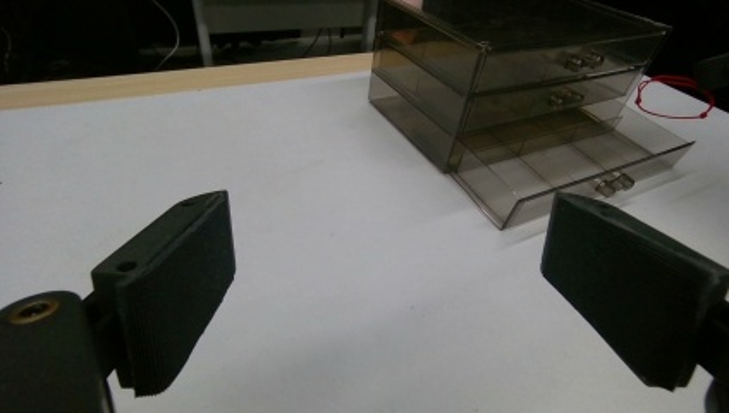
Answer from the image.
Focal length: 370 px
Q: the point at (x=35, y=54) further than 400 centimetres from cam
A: no
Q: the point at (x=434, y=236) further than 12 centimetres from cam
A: yes
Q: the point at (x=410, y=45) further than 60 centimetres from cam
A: no
